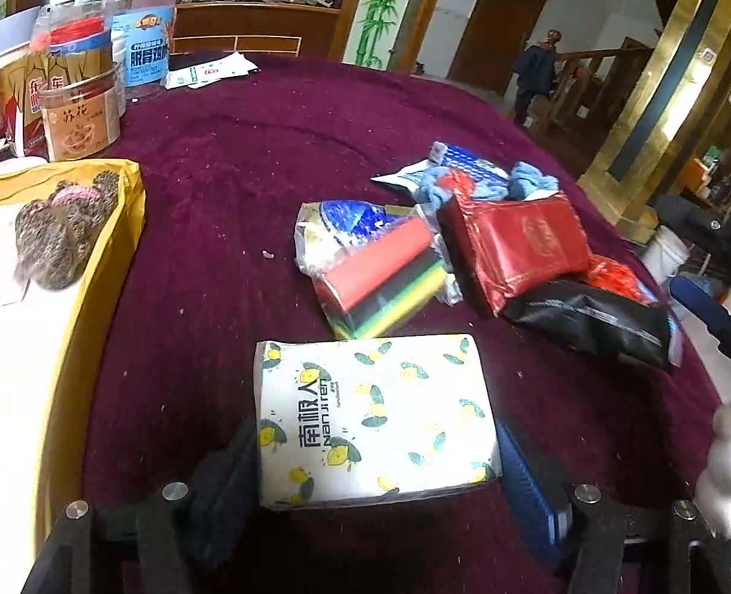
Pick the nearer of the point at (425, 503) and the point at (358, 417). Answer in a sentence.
Of the point at (425, 503) and the point at (358, 417), the one in front from the camera's view is the point at (358, 417).
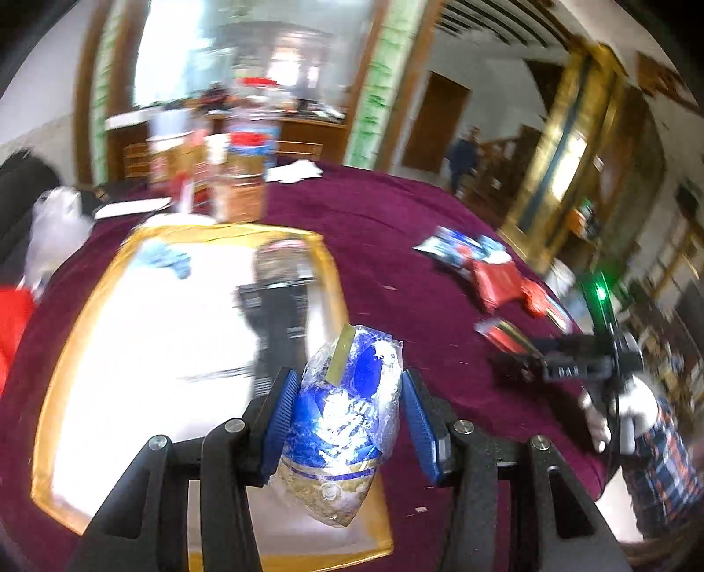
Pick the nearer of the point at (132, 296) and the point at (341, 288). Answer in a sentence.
Of the point at (132, 296) and the point at (341, 288), the one in front from the camera's view is the point at (132, 296).
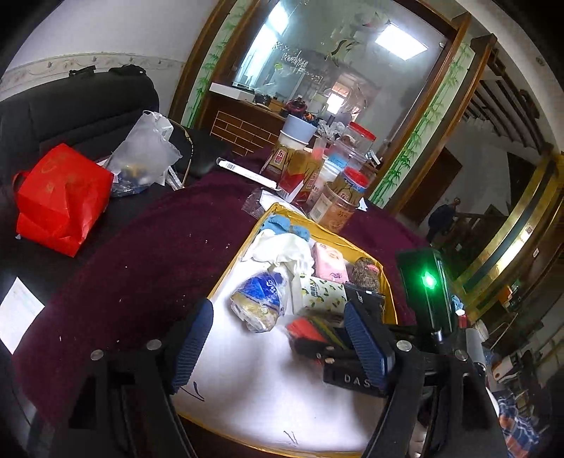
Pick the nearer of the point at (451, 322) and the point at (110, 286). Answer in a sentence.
Of the point at (451, 322) and the point at (110, 286), the one in front from the camera's view is the point at (451, 322).
